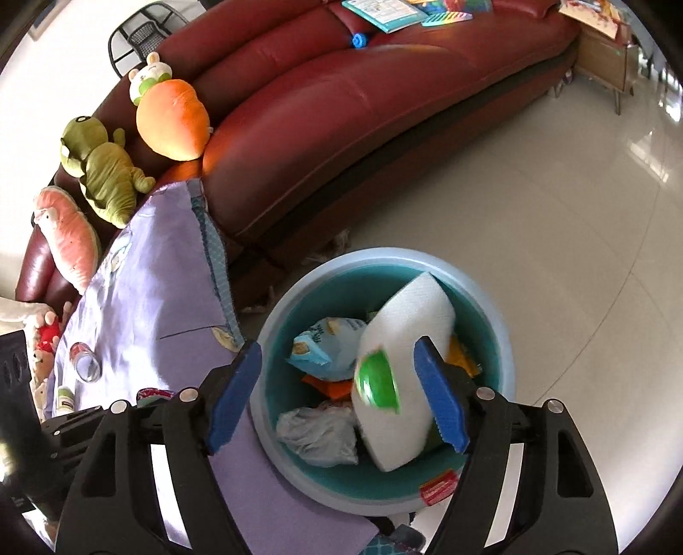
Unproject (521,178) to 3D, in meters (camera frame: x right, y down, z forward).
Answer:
(0.587, -0.312, 0.652)

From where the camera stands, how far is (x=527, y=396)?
43.2cm

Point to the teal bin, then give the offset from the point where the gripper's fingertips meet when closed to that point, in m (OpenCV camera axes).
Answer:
[490, 324], offset (0.112, -0.001, 0.040)

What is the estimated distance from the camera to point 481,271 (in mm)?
602

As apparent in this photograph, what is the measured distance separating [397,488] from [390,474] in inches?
1.49

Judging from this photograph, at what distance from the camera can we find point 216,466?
0.15 m

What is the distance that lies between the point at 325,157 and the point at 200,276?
32.3 centimetres

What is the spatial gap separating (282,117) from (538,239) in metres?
0.71

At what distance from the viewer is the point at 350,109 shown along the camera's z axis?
1.468ft

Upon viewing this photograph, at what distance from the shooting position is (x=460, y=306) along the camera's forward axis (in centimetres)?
20.7

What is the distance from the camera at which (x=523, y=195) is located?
0.63m

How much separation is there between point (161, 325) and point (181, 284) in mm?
69

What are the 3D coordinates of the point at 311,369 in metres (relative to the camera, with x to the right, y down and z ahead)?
(-0.026, 0.092, 0.246)

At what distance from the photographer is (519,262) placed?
0.56m

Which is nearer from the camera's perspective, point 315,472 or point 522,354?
point 315,472

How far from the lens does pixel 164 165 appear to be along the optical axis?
2.362 feet

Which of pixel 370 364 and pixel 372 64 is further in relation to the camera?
pixel 372 64

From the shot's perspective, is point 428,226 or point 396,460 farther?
point 428,226
